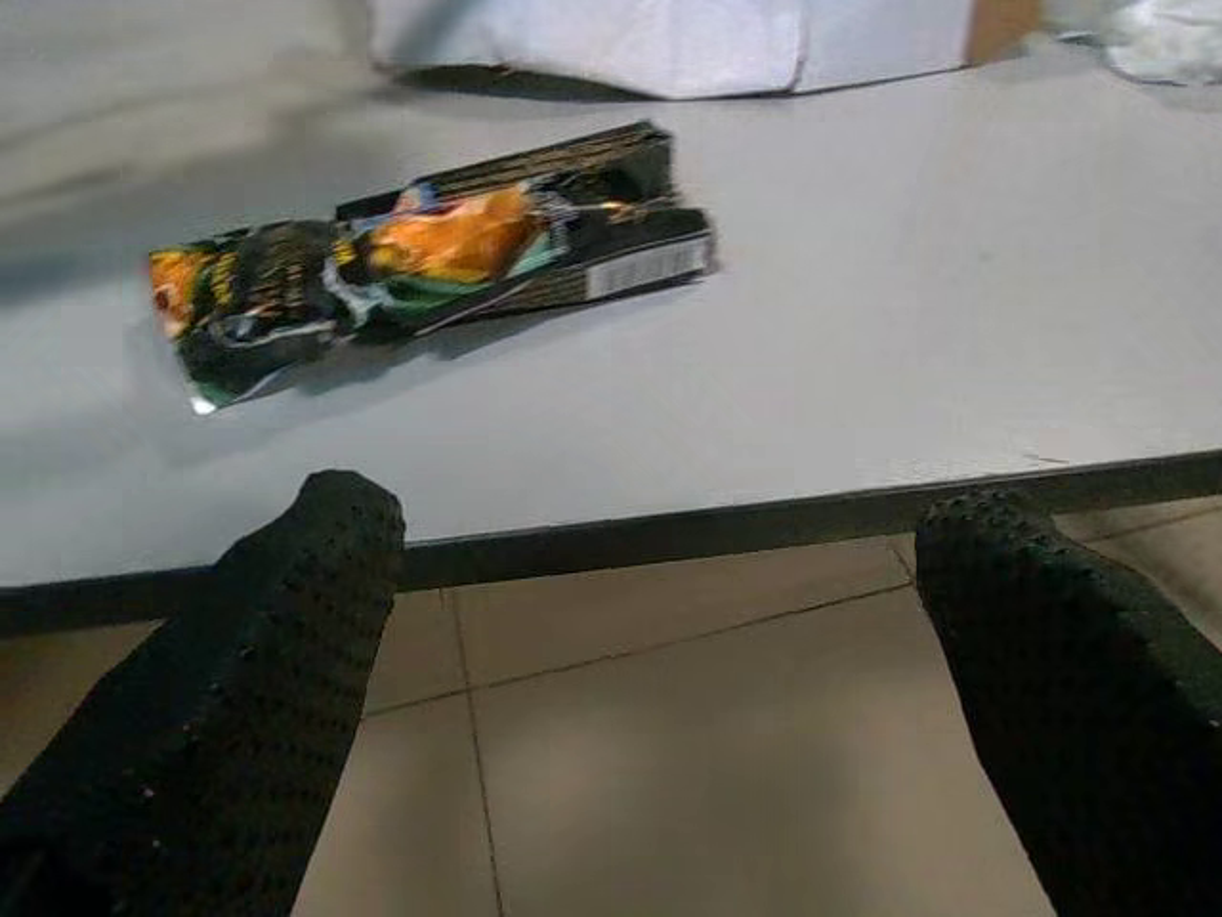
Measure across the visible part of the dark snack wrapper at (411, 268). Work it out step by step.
True size ~ 12.7 cm
Edges: (167, 335), (679, 195)
Apparent size = sqrt((679 - 167)**2 + (335 - 195)**2) = 531 px
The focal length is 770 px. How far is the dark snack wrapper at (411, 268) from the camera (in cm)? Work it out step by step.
Depth = focal length * true size / apparent size = 770 * 12.7 / 531 = 18.4 cm
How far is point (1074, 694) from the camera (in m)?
0.069
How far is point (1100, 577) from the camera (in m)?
0.070
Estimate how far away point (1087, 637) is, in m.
0.068
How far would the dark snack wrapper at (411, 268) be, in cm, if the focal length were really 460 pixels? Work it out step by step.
Depth = focal length * true size / apparent size = 460 * 12.7 / 531 = 11.0 cm
